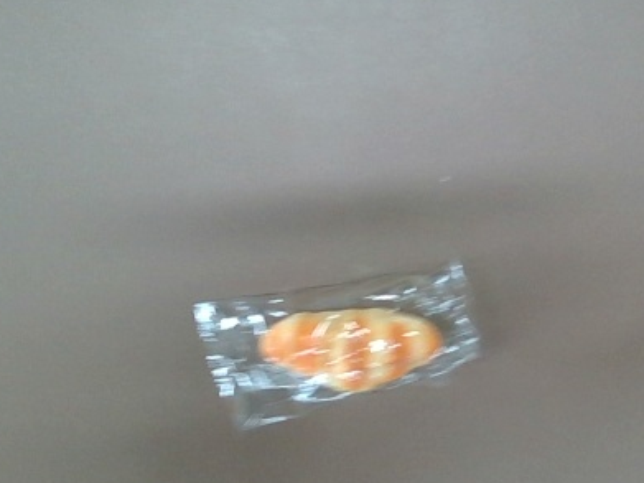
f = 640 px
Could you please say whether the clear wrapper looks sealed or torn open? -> It looks sealed.
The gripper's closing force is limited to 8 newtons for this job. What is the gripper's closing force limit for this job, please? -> 8 newtons.
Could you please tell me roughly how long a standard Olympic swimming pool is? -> A standard Olympic swimming pool is 50 metres long.
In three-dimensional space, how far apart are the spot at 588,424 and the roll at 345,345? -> roughly 22.0cm
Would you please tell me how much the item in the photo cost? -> Sorry, the photo can't show that.
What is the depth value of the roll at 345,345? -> Depth: 49.0cm.
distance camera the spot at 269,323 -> The depth is 49.7cm.
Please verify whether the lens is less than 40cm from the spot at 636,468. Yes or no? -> No.
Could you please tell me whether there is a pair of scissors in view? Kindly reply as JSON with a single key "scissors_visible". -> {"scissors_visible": false}
